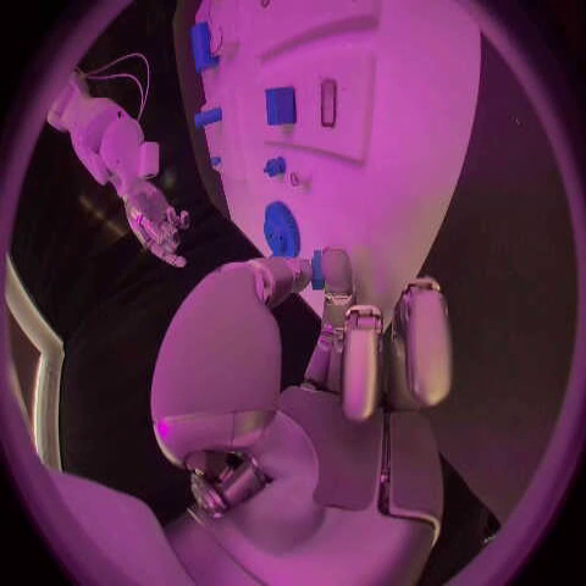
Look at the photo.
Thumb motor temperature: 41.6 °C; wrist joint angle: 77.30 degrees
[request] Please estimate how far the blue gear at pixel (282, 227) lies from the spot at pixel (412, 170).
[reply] 0.138 metres
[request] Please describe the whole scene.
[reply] A robot hand in the foreground pinches a small blue piece between its thumb and a finger. Beyond it is a pale board with several blue parts on it, and a second robot hand is visible at the left. The whole view has a pink-purple tint and a dark, rounded border.
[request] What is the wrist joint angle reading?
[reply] The wrist joint angle is 77.30 degrees.
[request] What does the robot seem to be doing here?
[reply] Handling a small blue part at a board
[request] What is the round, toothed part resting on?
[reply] A pale board
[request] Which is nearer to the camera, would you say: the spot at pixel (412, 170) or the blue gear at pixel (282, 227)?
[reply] the spot at pixel (412, 170)
